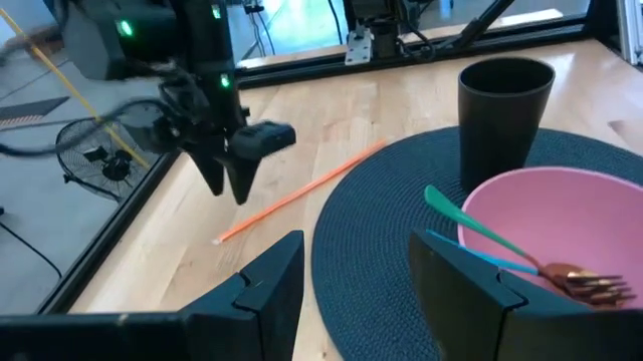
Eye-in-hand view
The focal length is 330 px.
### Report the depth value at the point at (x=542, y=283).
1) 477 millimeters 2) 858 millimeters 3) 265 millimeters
3)

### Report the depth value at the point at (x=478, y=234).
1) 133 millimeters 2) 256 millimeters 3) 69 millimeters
2)

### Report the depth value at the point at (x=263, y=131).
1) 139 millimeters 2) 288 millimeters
2)

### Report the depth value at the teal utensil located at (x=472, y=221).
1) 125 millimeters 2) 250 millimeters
2)

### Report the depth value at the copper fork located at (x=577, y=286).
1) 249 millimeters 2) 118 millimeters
1)

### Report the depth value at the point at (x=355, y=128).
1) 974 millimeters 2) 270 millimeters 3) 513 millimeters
3)

